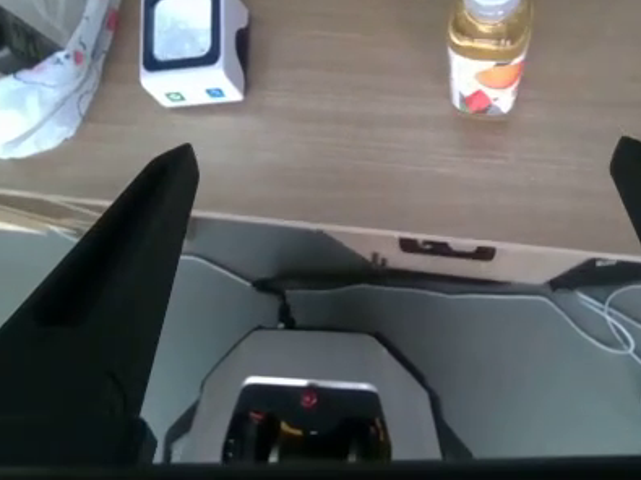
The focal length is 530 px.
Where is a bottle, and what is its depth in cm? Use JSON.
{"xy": [494, 12], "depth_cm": 34.5}
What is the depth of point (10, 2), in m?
0.650
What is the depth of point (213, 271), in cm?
128.0
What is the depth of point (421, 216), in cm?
50.4
